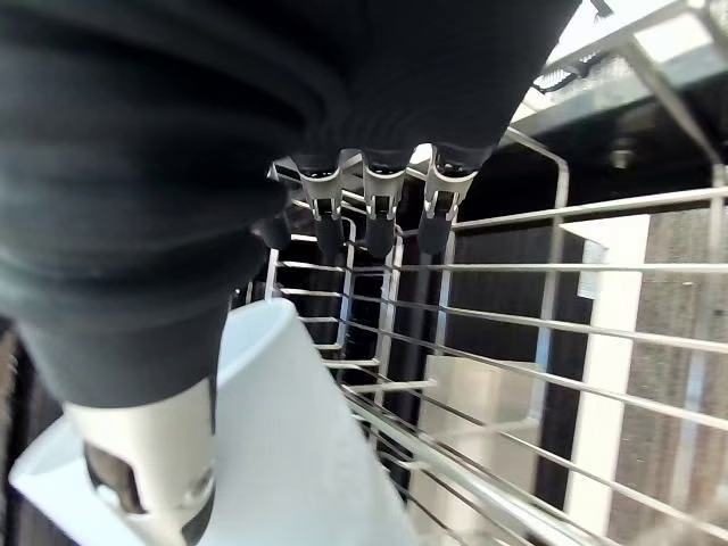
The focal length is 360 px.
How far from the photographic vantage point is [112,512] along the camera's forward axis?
0.07 meters

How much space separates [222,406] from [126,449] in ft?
0.12

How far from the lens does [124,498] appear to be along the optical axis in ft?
0.21

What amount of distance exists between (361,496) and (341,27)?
13.4cm

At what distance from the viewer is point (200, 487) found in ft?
0.25

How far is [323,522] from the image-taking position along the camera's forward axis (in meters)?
0.12

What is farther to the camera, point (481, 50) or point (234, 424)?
point (234, 424)

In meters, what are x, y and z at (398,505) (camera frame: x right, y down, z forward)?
(0.021, 0.086, 0.145)

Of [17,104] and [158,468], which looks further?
[158,468]

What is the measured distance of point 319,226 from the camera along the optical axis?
0.587 feet

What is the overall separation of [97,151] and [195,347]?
0.113 feet

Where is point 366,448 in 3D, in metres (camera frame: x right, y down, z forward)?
(0.007, 0.056, 0.127)

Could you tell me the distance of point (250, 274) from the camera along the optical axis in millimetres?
69

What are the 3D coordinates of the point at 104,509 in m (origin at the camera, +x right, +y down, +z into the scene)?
(-0.057, 0.051, 0.084)

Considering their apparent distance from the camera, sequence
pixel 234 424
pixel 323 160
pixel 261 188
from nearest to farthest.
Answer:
1. pixel 261 188
2. pixel 234 424
3. pixel 323 160

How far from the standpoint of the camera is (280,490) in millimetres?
108

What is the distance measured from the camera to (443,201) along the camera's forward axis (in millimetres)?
154

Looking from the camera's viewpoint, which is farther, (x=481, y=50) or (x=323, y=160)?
(x=323, y=160)

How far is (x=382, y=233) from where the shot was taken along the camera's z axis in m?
0.18

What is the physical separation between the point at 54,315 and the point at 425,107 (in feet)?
0.24

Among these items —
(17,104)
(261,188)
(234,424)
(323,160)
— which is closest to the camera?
(17,104)

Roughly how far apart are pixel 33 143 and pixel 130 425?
1.80 inches
